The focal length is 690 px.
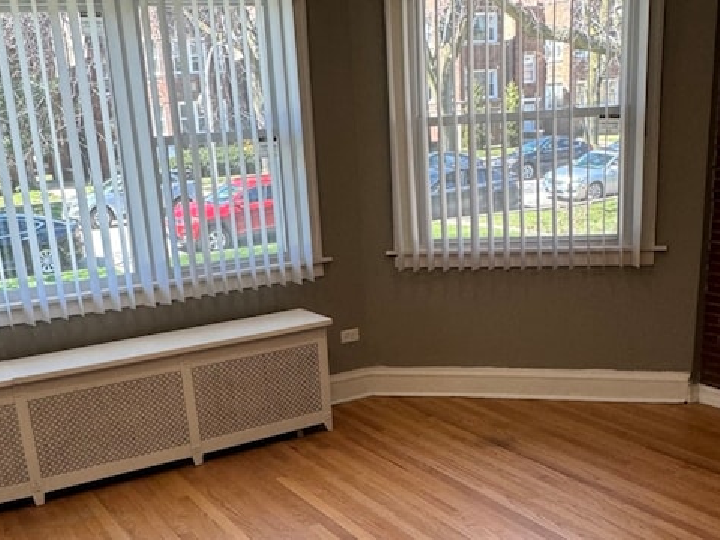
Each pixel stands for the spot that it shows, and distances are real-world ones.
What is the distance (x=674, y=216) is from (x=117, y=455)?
110 inches

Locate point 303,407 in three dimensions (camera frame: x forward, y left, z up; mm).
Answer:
(3337, 276, -670)

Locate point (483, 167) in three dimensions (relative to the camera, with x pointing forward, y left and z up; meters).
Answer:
(3.47, -0.62, 0.52)

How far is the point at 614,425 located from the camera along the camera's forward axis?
3353 millimetres

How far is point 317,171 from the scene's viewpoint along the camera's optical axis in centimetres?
352

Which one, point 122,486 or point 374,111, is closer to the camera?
point 122,486

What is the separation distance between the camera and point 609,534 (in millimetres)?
2465

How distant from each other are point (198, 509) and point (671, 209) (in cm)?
256

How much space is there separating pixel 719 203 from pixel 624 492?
1497 millimetres

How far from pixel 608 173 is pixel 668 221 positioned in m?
0.37

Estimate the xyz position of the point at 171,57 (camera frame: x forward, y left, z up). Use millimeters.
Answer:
(3071, 854, 963)

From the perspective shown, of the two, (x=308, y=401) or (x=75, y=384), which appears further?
(x=308, y=401)

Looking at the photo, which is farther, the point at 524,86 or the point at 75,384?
the point at 524,86

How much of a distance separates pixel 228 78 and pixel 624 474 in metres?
2.47

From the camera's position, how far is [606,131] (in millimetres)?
3330

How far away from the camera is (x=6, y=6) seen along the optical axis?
2.73 meters

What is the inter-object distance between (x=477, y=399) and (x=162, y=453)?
1683mm

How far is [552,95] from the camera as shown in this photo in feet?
10.9

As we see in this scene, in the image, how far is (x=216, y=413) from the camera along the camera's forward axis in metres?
3.12

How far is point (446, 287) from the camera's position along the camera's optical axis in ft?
12.2

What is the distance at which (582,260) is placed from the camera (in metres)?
3.51
